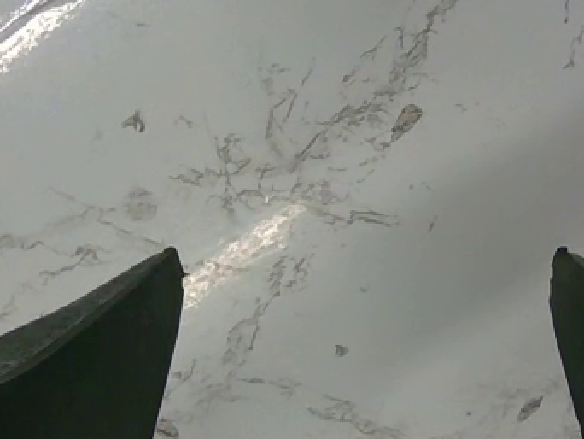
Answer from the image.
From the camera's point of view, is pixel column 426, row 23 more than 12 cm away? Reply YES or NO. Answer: YES
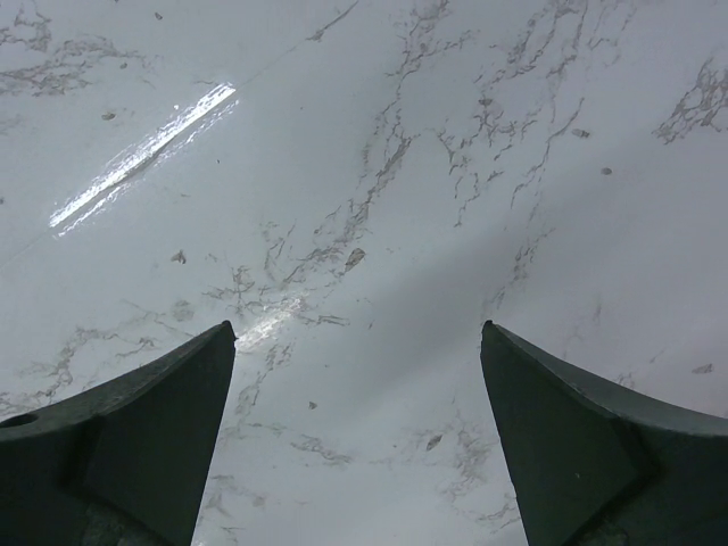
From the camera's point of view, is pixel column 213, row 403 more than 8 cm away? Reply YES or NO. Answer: YES
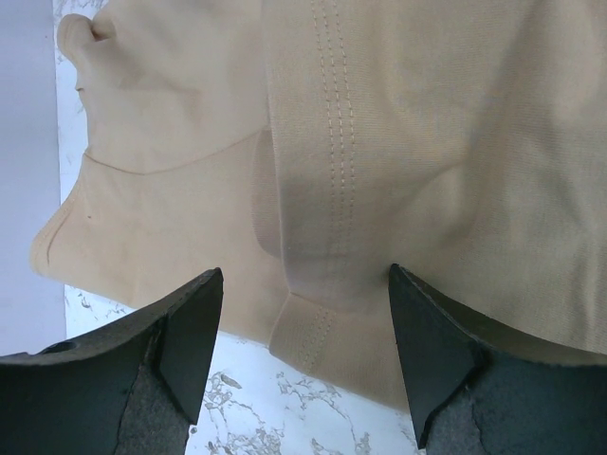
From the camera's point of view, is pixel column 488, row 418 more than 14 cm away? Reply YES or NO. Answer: NO
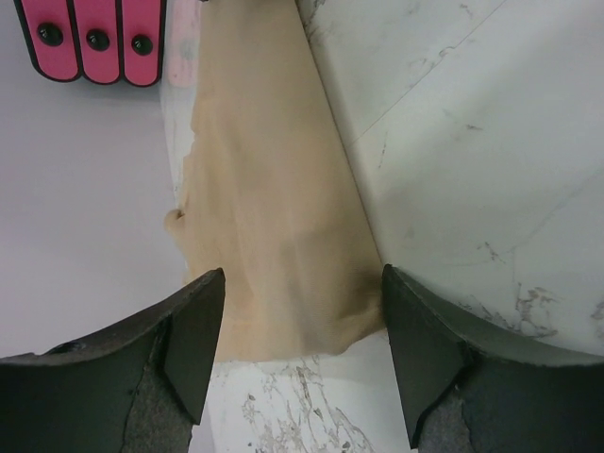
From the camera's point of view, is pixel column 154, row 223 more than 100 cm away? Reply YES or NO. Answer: NO
